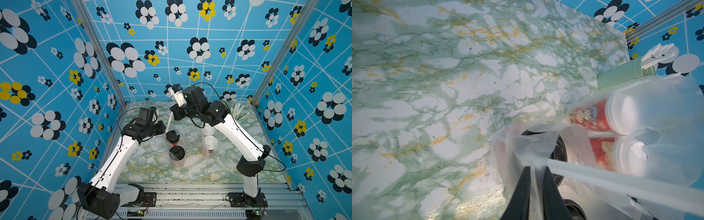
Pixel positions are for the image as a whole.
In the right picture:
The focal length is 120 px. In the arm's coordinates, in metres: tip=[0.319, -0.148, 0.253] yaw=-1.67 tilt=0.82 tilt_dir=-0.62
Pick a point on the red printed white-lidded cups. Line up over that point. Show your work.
Red printed white-lidded cups: at (590, 115)
Going straight down, the gripper lands at: (533, 173)
Gap right in the picture ≈ 0.241 m
Gap up in the picture ≈ 0.068 m
Picture right, in the arm's axes = (cos(yaw), sin(yaw)) = (cos(-1.67), sin(-1.67)) = (-0.099, -0.995)
Picture up, in the arm's axes = (-sin(yaw), cos(yaw)) = (0.995, -0.099)
Move = gap right * picture right + gap up * picture up = 0.241 * (-0.099, -0.995) + 0.068 * (0.995, -0.099) = (0.044, -0.247) m
New position = tip + move = (0.319, -0.148) + (0.044, -0.247) = (0.363, -0.395) m
Distance to move = sqrt(0.044^2 + (-0.247)^2) = 0.251 m
Lined up already (within 0.02 m)? 0.251 >= 0.02, so no
